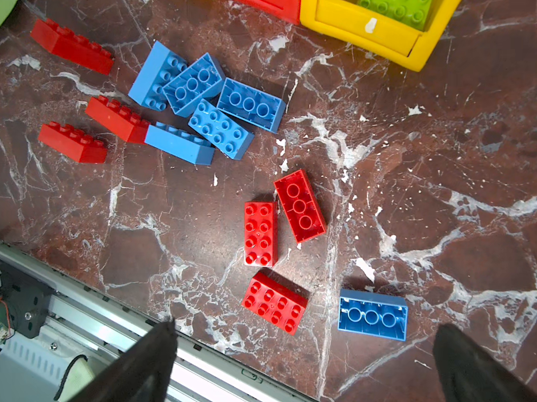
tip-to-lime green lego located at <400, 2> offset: 9 centimeters right; 12 centimeters up; 22 centimeters forward
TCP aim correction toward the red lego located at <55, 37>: 24 centimeters left; 9 centimeters up
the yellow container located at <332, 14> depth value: 23 centimeters
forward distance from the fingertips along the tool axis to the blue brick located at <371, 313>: 12 centimeters
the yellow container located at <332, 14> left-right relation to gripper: right
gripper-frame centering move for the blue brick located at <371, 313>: 7 centimeters right; 14 centimeters down
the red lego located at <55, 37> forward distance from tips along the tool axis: 24 centimeters
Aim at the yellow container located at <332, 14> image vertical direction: up
